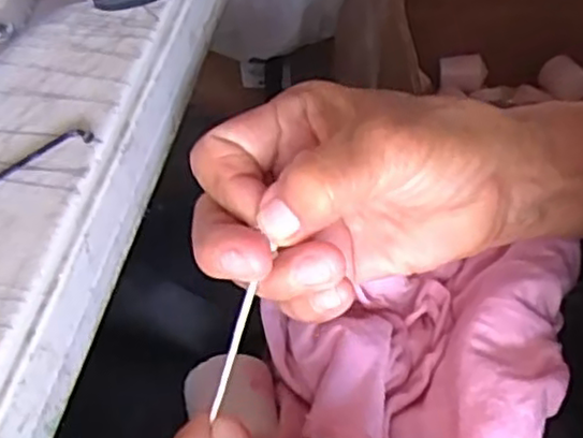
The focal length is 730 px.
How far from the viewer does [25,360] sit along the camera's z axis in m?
0.193

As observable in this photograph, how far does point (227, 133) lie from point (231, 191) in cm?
2.2

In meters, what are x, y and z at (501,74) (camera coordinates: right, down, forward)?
(0.229, -0.157, 0.828)

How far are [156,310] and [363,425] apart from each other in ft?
0.433

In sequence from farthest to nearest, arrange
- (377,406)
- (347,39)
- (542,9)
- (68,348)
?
(542,9), (347,39), (377,406), (68,348)

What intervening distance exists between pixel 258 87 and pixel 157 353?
92.2cm

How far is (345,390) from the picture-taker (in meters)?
0.277

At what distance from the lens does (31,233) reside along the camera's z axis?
208 mm

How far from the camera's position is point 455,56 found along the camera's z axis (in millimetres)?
790

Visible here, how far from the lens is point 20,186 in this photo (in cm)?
21.8

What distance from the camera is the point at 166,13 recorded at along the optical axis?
272 millimetres

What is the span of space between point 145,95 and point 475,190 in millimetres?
117

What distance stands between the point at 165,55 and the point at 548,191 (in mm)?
148

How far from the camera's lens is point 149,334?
35.5cm

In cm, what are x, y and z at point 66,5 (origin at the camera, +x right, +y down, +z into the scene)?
(-8.1, -7.6, 26.2)

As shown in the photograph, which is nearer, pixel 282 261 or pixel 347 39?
pixel 282 261

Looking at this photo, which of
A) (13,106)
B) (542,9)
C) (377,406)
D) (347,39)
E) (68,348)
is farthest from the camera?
(542,9)

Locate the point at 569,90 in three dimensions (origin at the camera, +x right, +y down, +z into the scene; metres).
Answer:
(0.290, -0.133, 0.796)

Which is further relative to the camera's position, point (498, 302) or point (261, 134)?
point (498, 302)

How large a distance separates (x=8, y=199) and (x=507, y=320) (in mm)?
188

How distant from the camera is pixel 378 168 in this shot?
227mm

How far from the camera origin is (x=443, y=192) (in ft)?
0.801

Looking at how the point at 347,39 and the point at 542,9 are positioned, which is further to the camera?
the point at 542,9
